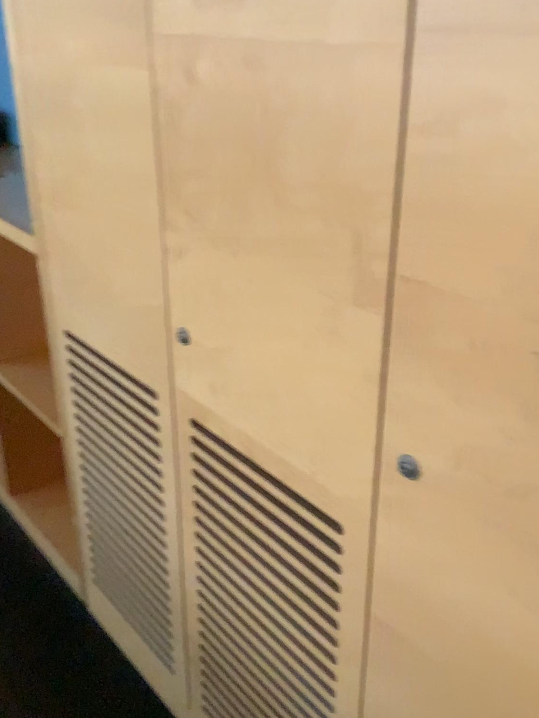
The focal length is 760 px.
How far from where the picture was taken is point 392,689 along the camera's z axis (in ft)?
3.66

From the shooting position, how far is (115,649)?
2.03 m

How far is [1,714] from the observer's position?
1.86 meters

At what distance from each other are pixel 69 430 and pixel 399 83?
1421 mm

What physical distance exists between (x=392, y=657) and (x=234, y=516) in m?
0.41

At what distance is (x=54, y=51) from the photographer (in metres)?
1.47

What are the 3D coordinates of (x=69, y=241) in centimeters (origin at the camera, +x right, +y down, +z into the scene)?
(-44, -26, 167)

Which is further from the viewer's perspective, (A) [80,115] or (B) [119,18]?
(A) [80,115]

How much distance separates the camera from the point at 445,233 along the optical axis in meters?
0.81

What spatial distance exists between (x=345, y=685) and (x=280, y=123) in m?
0.88

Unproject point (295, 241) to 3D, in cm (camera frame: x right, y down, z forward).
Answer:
(3, -16, 102)

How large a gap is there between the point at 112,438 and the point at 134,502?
16cm

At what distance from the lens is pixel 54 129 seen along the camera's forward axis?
5.19 ft

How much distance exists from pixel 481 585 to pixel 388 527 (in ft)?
0.49

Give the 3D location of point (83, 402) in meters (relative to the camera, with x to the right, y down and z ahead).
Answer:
(-0.45, 0.11, 1.87)

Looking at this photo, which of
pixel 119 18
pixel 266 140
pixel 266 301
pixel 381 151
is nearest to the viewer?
pixel 381 151

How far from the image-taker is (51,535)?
2416 millimetres

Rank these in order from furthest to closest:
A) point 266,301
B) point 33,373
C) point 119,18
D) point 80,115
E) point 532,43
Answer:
point 33,373 > point 80,115 > point 119,18 > point 266,301 > point 532,43

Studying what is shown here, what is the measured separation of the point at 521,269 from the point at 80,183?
1054 mm

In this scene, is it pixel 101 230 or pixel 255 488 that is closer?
pixel 255 488

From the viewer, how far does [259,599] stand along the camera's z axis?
140 centimetres

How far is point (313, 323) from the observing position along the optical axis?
1.03 meters

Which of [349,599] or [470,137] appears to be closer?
[470,137]
